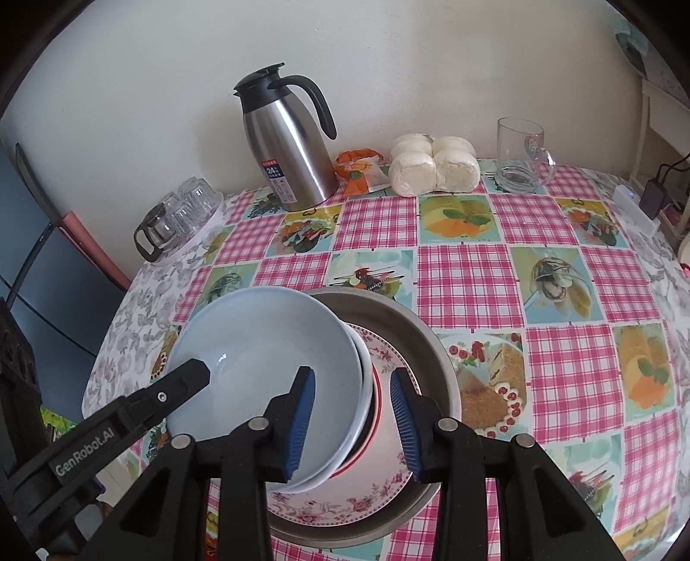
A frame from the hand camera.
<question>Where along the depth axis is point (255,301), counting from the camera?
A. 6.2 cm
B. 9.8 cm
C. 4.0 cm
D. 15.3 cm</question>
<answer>D</answer>
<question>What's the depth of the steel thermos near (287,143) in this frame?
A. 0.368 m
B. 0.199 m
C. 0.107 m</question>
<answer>A</answer>
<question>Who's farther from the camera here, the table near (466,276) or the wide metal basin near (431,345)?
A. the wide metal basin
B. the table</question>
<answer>B</answer>
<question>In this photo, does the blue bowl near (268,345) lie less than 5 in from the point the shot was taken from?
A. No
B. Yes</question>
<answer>A</answer>
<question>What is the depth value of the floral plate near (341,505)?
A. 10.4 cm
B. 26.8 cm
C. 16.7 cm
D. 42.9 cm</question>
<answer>C</answer>
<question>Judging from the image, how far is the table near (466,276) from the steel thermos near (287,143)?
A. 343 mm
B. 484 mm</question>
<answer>A</answer>
